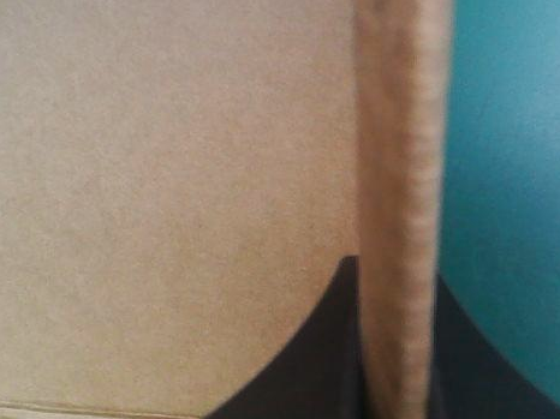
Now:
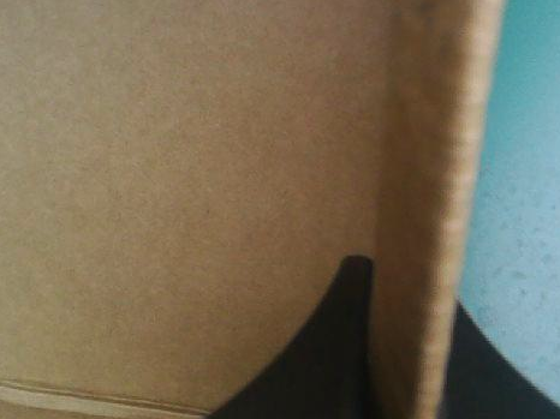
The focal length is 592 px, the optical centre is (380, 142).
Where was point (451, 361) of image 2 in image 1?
on the gripper
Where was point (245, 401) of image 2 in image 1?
on the gripper
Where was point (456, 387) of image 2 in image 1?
on the gripper
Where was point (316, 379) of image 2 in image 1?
on the gripper
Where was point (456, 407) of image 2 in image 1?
on the gripper
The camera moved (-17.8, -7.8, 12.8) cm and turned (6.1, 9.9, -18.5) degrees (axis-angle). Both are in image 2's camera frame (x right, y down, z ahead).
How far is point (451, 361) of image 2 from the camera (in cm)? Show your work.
Match in image 1: it moves with the camera, so can't triangulate
Estimated depth ≈ 8.1 cm
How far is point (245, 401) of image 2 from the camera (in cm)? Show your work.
Match in image 1: it moves with the camera, so can't triangulate
Estimated depth ≈ 7.0 cm
